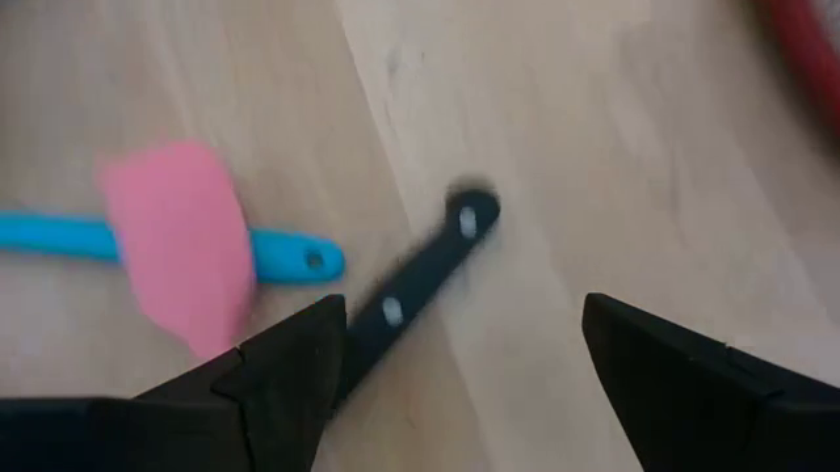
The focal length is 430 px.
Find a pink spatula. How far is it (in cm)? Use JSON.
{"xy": [181, 236], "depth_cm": 13.5}
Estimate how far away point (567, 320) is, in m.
0.154
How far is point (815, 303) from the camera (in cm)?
16.3
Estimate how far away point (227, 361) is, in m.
0.069
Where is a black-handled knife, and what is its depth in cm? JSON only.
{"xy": [419, 291], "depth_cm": 14.0}
